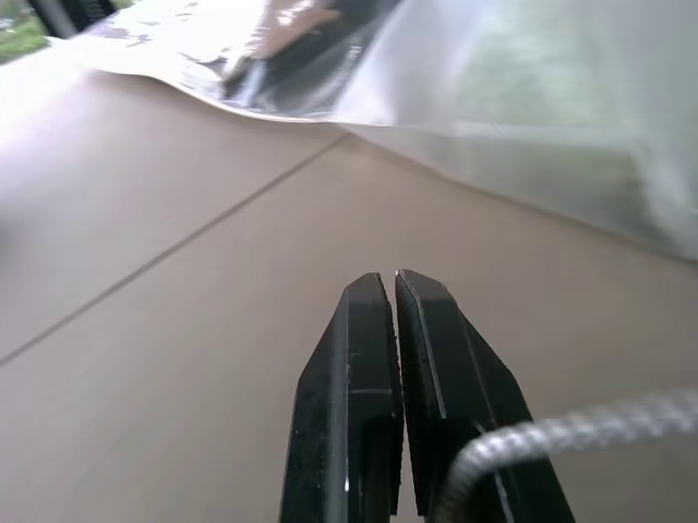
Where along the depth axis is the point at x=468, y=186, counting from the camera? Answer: 15.2 cm.
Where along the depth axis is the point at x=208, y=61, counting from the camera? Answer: 23.1 cm.
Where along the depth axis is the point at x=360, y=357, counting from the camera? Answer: 6.5 cm.
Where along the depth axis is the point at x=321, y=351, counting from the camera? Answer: 6.9 cm.
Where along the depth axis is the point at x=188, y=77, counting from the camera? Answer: 24.0 cm.
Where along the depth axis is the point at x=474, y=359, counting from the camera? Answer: 6.5 cm.
